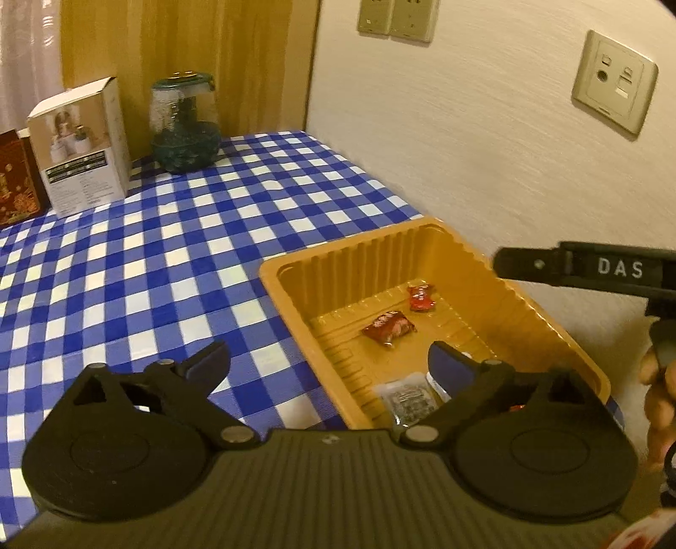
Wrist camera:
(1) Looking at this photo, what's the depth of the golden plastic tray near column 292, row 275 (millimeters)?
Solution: 268 millimeters or so.
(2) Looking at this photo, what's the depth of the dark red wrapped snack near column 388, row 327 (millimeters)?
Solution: 285 millimeters or so.
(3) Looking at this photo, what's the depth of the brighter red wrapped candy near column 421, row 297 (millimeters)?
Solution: 319 millimeters or so.
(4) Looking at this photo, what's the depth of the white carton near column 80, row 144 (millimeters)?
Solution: 327 millimeters or so.
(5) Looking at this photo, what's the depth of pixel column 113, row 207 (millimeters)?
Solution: 403 millimeters or so.
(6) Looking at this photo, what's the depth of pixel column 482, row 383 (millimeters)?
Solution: 79 millimeters or so.
